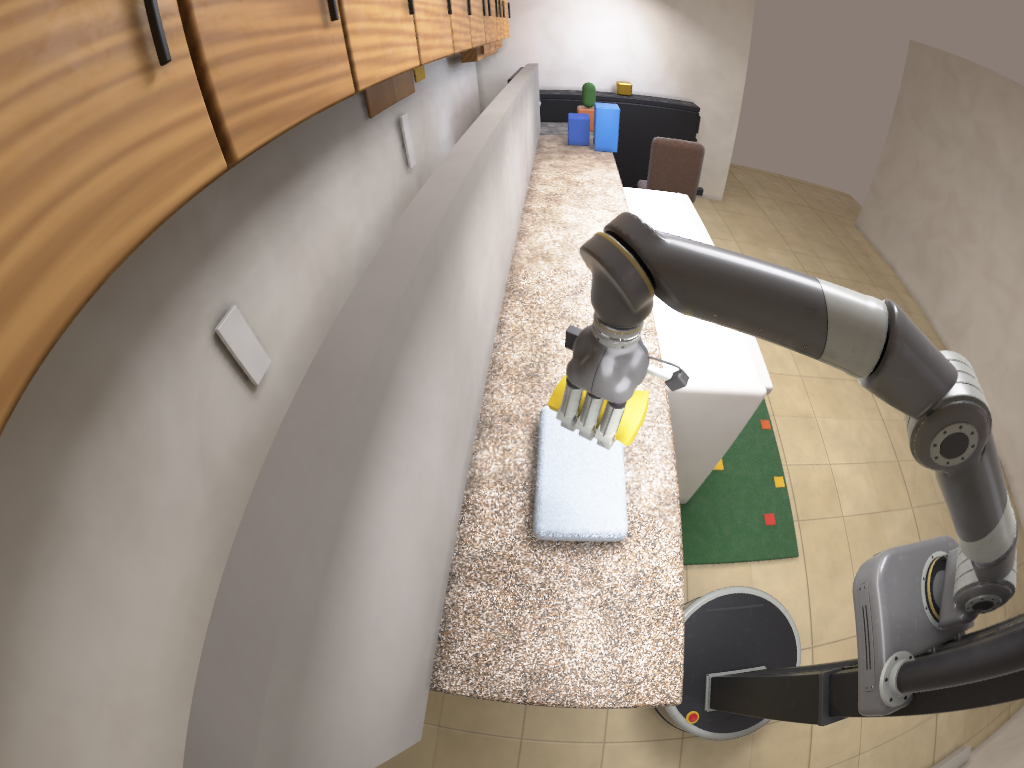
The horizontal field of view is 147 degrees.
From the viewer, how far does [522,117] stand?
4.482 feet

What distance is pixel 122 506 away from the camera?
514 mm

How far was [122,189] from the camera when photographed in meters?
0.24

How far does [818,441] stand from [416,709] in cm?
232.4

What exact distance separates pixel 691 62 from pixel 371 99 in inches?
121.27

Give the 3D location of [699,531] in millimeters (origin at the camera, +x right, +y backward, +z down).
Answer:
(841, -1576, 661)

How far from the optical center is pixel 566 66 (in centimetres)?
282.2

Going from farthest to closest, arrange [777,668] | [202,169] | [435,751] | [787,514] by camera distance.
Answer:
[787,514] → [435,751] → [777,668] → [202,169]

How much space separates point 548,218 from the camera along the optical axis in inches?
58.53

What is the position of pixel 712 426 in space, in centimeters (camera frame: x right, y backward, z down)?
(64.4, -117.1, 13.7)

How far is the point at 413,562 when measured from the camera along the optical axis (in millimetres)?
500

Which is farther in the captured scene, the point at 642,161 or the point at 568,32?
the point at 642,161

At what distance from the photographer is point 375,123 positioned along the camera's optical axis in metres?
1.45

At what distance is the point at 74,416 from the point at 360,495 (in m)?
0.66

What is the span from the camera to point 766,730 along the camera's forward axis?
963mm

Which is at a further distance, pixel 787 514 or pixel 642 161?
pixel 642 161

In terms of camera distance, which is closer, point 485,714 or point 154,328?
point 154,328

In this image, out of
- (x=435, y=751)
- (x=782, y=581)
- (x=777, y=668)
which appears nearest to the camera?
(x=777, y=668)

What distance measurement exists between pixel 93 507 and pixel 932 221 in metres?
5.61

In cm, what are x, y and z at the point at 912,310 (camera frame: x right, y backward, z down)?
(396.4, -248.7, -72.8)

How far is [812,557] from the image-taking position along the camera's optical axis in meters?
1.42

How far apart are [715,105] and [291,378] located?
4112 mm

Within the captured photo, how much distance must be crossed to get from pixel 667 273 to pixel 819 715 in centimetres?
91.9
